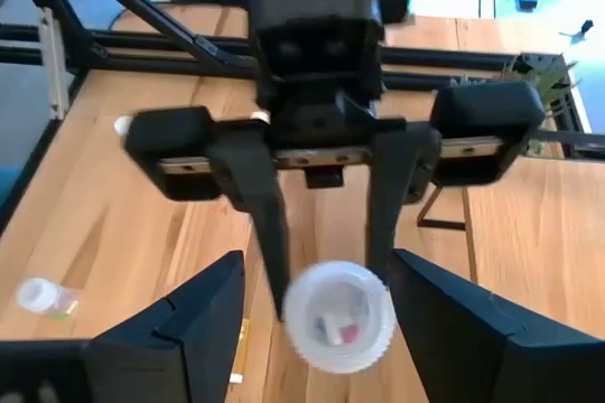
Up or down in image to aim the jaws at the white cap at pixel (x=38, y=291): down
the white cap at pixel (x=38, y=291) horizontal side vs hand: left
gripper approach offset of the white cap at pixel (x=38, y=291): 21 cm
